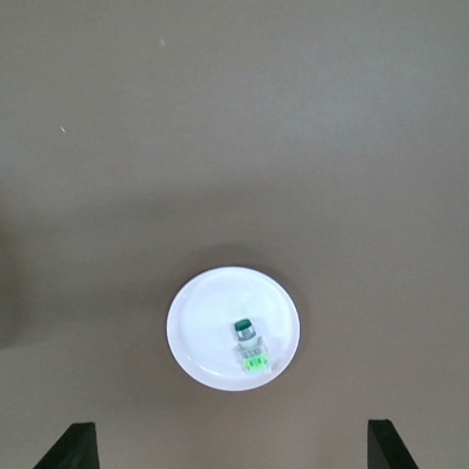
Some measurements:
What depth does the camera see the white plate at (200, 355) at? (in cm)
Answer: 66.0 centimeters
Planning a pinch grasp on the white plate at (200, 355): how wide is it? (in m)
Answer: 0.187 meters
